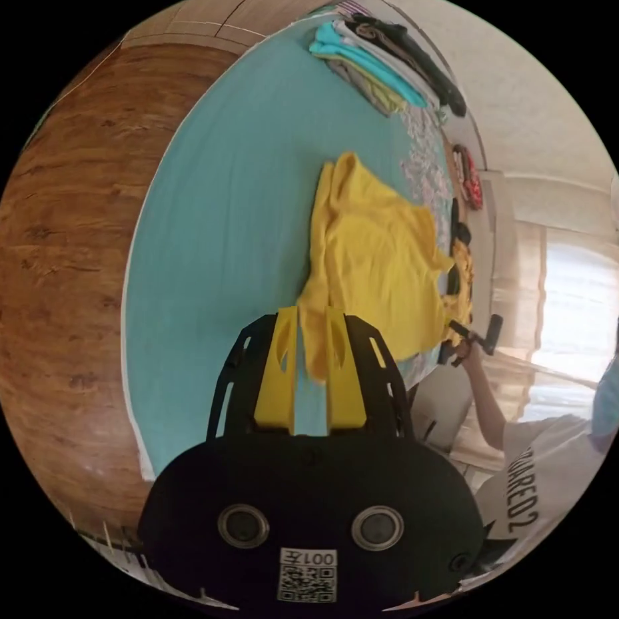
For point (461,256) and point (275,160), whose distance to the camera is larger?
Point (461,256), by depth.
the depth at point (465,434) (centimetres)?
That's 122.2 cm.
which is deeper point (340,154) or point (447,289)
Farther: point (447,289)
What's nearer the camera in this picture, point (238,162) or point (162,283)?
Point (162,283).
what's the real distance point (447,289) to point (275,160)
(in centimetres)
That's roughly 77.2 cm.
